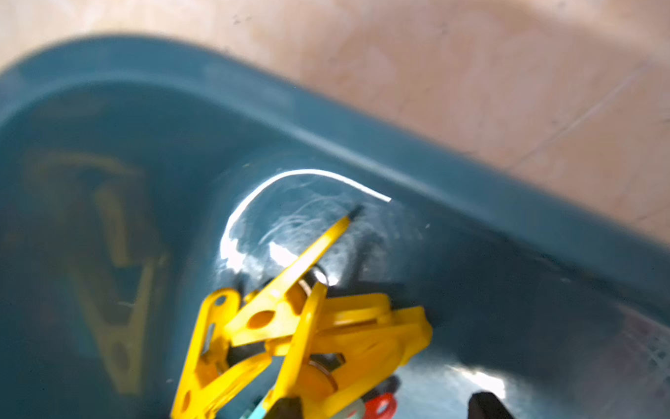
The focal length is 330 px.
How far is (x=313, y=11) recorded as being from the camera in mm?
108

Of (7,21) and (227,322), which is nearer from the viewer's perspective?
(227,322)

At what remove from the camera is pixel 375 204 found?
0.346ft

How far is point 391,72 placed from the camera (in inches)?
4.03

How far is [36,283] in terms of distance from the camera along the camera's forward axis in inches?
3.35

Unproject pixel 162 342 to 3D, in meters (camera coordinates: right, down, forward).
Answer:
(-0.063, 0.046, 0.130)

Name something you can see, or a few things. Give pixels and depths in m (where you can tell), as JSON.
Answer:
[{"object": "shallow dark-teal plastic storage box", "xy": [520, 197]}, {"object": "yellow pins", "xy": [294, 346], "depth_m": 0.094}]

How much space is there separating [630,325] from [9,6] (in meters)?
0.236

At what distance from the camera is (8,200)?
2.79 inches

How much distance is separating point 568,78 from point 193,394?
150 mm

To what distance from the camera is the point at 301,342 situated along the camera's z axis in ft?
0.308

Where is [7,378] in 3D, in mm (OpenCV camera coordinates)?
(-77, 38, 88)

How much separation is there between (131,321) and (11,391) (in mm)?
31

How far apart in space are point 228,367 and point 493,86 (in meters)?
0.121

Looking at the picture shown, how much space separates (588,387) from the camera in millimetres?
91

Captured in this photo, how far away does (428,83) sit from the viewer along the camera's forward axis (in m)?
0.099

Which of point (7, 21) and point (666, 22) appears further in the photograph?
point (7, 21)

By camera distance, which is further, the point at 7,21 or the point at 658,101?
the point at 7,21
